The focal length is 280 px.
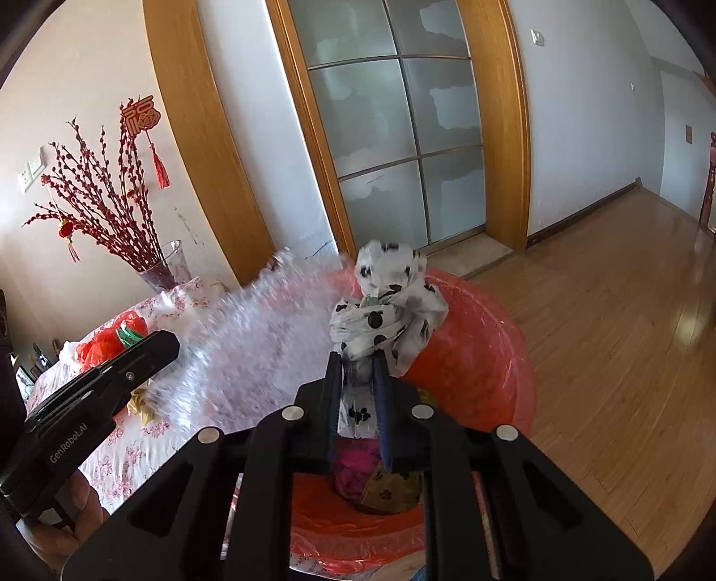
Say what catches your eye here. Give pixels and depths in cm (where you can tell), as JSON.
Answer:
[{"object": "bin", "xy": [483, 358], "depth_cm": 23.9}, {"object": "bubble wrap", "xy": [269, 340]}]

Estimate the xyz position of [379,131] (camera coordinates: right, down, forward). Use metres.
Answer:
(0.099, -0.699, 1.065)

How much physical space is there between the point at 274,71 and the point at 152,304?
27.02 inches

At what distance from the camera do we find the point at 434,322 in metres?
0.127

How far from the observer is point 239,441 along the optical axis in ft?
0.225

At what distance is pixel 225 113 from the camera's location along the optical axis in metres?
0.589

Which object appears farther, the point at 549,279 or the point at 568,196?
the point at 568,196

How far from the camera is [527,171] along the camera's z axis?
3.525 ft

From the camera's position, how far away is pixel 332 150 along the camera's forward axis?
41.41 inches

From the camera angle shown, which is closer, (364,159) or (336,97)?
(336,97)

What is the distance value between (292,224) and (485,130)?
1120 millimetres

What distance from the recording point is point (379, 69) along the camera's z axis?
897 mm

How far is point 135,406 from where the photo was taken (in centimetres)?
20.8

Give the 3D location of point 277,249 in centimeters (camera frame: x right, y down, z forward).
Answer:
(-26.5, -13.6, 88.5)

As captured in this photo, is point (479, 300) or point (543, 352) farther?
point (543, 352)

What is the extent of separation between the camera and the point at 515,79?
79.5cm

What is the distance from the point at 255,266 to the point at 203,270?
18.2cm

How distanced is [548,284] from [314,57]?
1488mm
